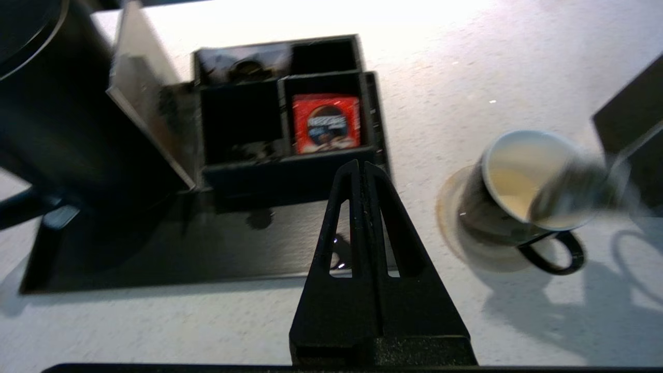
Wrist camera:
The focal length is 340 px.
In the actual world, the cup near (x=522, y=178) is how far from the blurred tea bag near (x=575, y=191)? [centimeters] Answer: 4.4 centimeters.
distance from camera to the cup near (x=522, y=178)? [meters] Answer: 0.295 meters.
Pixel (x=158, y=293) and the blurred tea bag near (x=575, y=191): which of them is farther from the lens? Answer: Pixel (x=158, y=293).
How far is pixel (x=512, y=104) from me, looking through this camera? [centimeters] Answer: 41.1 centimeters.
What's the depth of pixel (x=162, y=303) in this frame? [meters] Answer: 0.319 meters.
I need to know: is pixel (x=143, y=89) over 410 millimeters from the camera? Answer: No.
